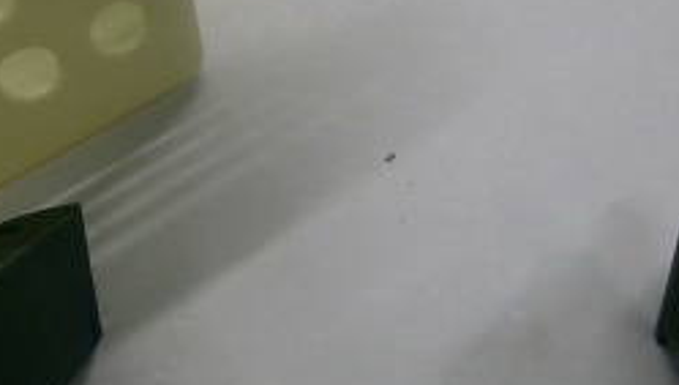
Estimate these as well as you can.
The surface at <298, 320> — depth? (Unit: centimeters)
Somewhere near 9.6 centimeters.
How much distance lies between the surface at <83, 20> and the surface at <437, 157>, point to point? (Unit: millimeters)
Approximately 64 millimeters.
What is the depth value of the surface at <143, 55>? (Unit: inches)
Roughly 4.2 inches.
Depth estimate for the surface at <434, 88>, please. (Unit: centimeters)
Roughly 12.0 centimeters.
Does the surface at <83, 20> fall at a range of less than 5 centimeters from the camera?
No
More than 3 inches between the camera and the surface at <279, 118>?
Yes
